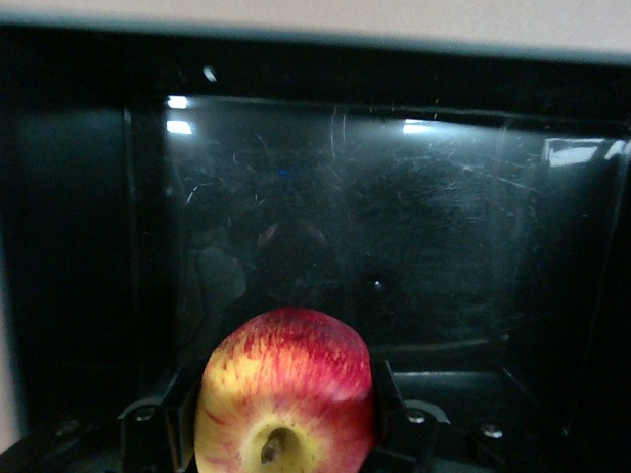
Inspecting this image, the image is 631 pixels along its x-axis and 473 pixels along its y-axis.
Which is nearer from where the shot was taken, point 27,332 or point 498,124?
point 27,332

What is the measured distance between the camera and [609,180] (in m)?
0.244

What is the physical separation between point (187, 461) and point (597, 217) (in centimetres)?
26.6

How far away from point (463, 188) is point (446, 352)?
110 mm

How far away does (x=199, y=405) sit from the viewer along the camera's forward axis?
13.0 centimetres

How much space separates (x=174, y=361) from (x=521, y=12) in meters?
0.256

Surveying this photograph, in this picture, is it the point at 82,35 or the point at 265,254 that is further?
the point at 265,254

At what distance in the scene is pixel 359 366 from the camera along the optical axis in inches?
5.36

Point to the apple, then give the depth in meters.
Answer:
[287, 401], 0.123 meters

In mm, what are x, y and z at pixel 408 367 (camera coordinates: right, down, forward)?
(62, 88, 265)

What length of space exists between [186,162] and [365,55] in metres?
0.131

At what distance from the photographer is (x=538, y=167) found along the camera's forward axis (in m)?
0.241

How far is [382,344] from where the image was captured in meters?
0.260

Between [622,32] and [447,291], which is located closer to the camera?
[622,32]

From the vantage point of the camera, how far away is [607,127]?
0.238 meters

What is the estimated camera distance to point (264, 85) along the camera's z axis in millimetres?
196

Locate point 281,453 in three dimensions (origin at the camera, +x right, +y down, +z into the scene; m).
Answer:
(-0.011, 0.070, 0.126)

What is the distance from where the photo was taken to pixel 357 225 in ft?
0.796
